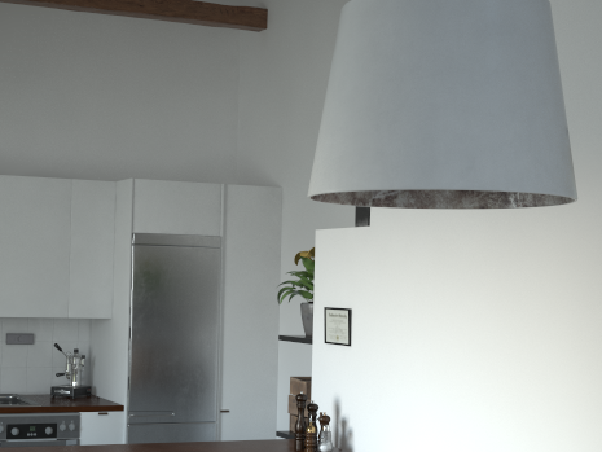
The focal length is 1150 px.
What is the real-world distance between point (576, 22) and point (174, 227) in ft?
11.9

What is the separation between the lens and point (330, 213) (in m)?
7.16

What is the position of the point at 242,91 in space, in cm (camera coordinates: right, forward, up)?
(-43, 840, 98)

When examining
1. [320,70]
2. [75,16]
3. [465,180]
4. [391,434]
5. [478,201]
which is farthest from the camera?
[75,16]

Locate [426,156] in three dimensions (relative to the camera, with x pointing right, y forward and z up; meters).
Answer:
(0.30, 2.79, 0.16)

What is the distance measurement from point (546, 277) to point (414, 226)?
910 mm

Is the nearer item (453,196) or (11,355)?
(453,196)

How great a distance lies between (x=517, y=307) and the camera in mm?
4505

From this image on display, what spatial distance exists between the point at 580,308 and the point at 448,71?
1.65 m

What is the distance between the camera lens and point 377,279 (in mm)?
5413

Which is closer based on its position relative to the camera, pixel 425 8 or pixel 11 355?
pixel 425 8

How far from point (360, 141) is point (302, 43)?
4.83 m

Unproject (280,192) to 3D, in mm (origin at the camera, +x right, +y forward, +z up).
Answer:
(-142, 7749, 225)

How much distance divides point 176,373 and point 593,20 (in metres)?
3.97

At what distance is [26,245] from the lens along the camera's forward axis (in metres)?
7.22

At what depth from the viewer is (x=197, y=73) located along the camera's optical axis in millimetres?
8308

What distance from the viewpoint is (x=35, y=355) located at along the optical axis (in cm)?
767

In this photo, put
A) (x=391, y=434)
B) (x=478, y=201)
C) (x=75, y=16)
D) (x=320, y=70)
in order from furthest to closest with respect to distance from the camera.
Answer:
(x=75, y=16) > (x=320, y=70) > (x=391, y=434) > (x=478, y=201)

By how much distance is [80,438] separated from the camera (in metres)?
7.05

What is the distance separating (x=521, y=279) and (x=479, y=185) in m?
1.80

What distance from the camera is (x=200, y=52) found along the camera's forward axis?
8.32 meters

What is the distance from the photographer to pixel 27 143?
25.3 ft

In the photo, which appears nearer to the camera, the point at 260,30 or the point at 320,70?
the point at 320,70
